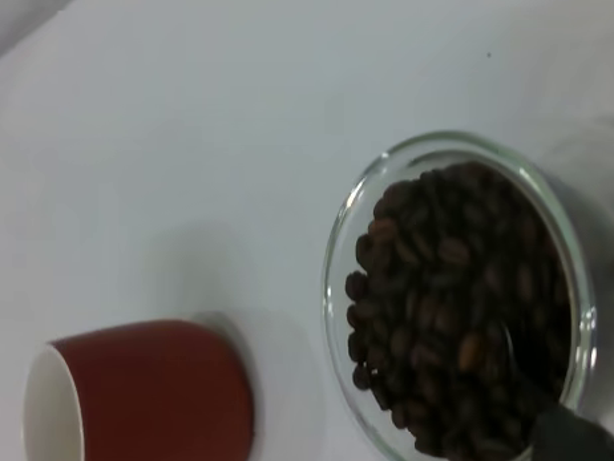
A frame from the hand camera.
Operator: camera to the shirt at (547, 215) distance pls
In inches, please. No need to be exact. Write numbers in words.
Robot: shirt not found
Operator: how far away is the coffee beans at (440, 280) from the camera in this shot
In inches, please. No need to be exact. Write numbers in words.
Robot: eight inches
